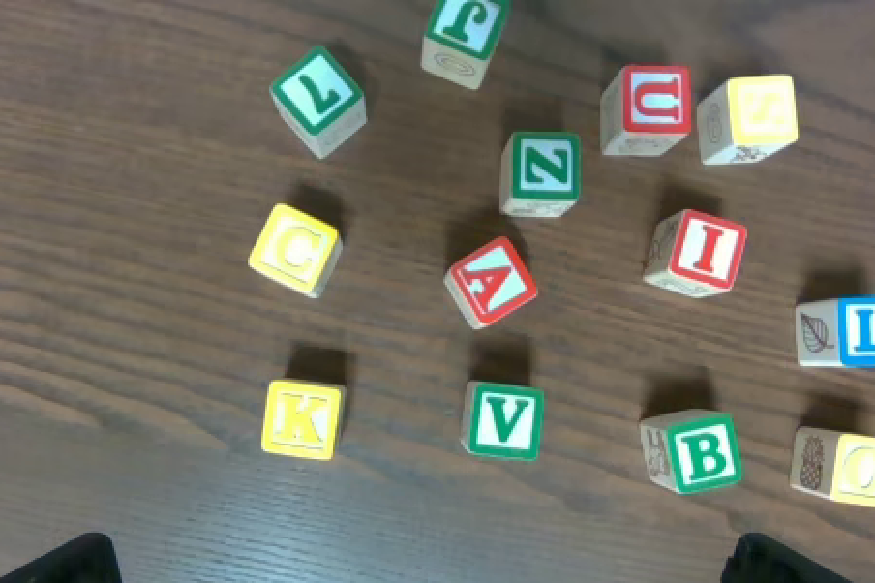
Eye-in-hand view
If the wooden block at (697,241) tows the red-faced cube at (492,287) behind it, which way is the pair heading in the image, left or right?
Answer:
Right.
Which direction word would guide someone correctly about where the wooden block at (697,241) is relative to the red-faced cube at (492,287), left or right?
Answer:
Right.
